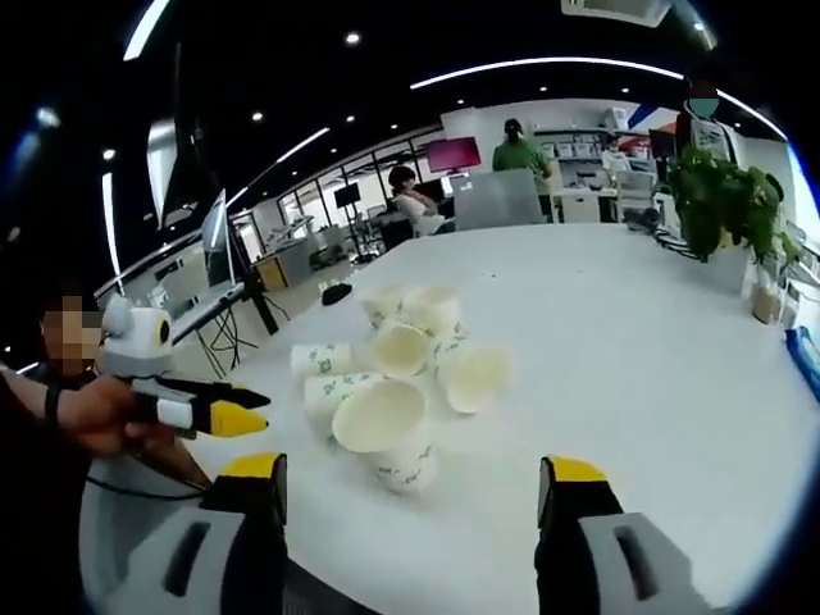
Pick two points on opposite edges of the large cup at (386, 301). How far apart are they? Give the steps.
True size ≈ 6.2 cm
Opposite edges: (366, 312), (403, 293)
Apparent size = sqrt((403 - 366)^2 + (312 - 293)^2) = 42 px
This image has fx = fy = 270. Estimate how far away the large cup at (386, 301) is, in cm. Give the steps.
Depth = focal length * true size / apparent size = 270 * 6.2 / 42 = 39.9 cm
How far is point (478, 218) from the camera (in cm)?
128.9
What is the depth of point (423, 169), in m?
4.636
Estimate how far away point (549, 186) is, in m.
2.163
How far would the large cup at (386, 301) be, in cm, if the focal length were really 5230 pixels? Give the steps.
Depth = focal length * true size / apparent size = 5230 * 6.2 / 42 = 772.0 cm
